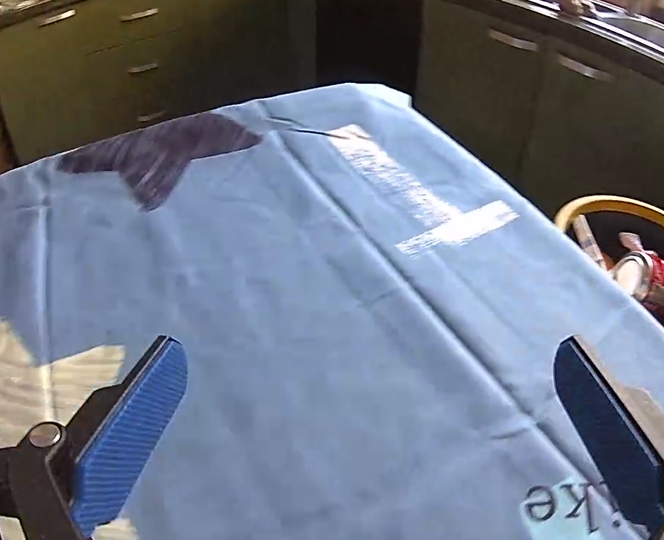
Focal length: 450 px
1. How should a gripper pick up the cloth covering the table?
Pinch a fold or edge and lift gently.
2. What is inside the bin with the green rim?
The rim is yellow; it holds assorted rubbish-like items.
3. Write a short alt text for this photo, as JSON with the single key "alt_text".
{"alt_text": "A gripper's two jaws above a cloth-covered table in a kitchen with dark green cabinets"}
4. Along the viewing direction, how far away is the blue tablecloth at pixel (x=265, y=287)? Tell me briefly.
Estimated at 32.0 cm.
